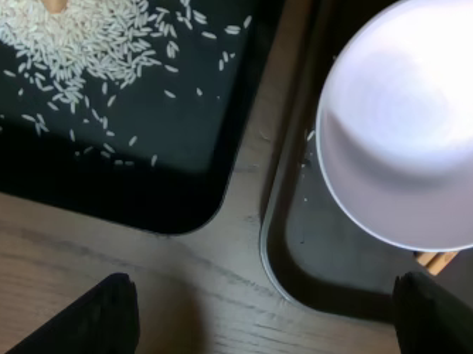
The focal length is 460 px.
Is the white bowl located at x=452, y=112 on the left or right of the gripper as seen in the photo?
Right.
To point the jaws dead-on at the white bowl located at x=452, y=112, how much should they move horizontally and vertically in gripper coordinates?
10.1 cm right, 2.4 cm down.
